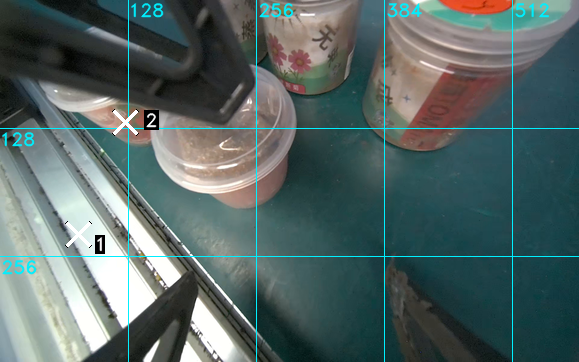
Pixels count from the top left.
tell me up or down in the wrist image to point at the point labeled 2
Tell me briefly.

Up, in its own frame.

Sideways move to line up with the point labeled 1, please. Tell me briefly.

For the point labeled 1: 169 millimeters left.

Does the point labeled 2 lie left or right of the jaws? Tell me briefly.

Looks like left.

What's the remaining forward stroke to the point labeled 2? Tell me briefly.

About 95 millimeters, forward only.

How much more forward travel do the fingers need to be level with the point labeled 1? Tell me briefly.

It's 59 millimeters.

